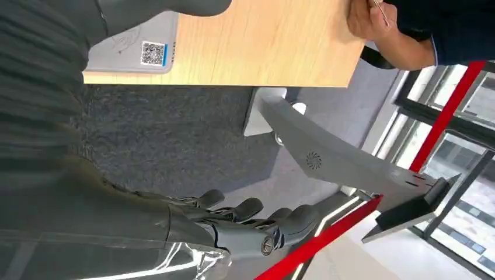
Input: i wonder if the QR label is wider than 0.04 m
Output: nope
